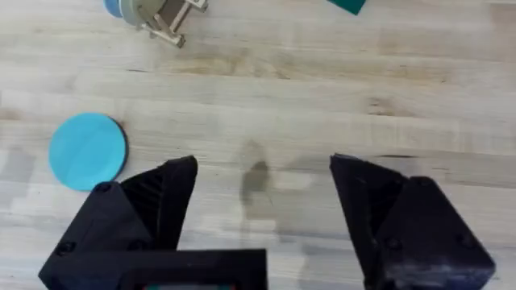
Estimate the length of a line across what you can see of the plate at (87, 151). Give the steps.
Actual size ≈ 12.0 cm
Opposite edges: (51, 168), (124, 132)
Apparent size = √((124 − 51)² + (168 − 132)²) = 81 px
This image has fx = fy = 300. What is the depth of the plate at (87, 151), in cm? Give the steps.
Distance = focal length × actual size ÷ apparent size = 300 × 12.0 ÷ 81 = 44.4 cm
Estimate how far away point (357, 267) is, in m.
0.404
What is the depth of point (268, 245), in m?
0.413
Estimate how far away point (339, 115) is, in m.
0.430
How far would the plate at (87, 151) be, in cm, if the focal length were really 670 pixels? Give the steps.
Distance = focal length × actual size ÷ apparent size = 670 × 12.0 ÷ 81 = 99.3 cm
